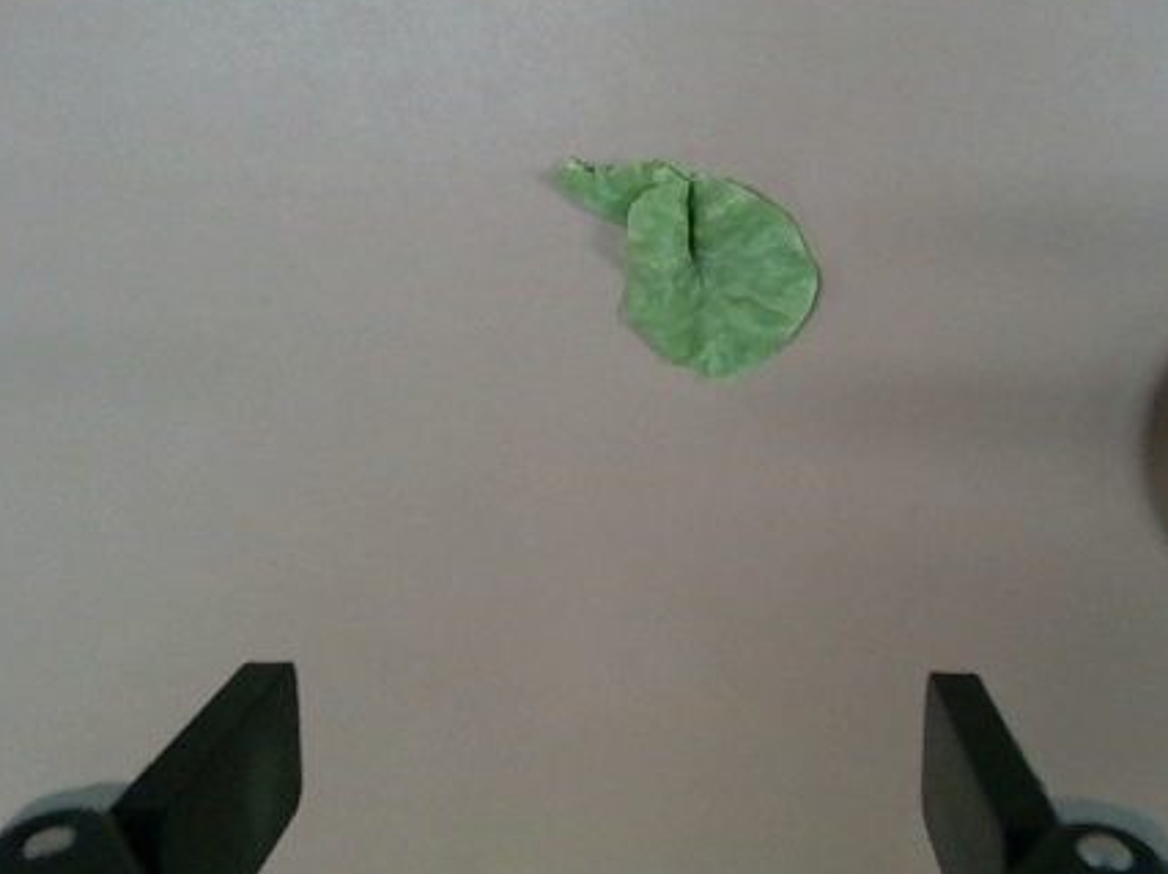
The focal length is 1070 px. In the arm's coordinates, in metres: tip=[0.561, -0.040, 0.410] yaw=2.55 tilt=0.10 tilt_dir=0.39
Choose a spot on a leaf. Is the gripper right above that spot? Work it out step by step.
Leaf: pixel (722, 272)
Going straight down, the gripper lands at: (705, 309)
Gap right in the image ≈ 0.010 m
Gap up in the image ≈ 0.020 m
Image right, in the arm's axes = (cos(yaw), sin(yaw)) = (cos(2.55), sin(2.55)) = (-0.830, 0.558)
Image up, in the arm's axes = (-sin(yaw), cos(yaw)) = (-0.558, -0.830)
Move = gap right × image right + gap up × image up = 0.010 × (-0.830, 0.558) + 0.020 × (-0.558, -0.830) = (-0.019, -0.011) m
Target = tip + move = (0.561, -0.040) + (-0.019, -0.011) = (0.542, -0.051) m
Distance to move = √((-0.019)² + (-0.011)²) = 0.022 m
Lined up (within 0.02 m)? 0.022 ≥ 0.02, so no
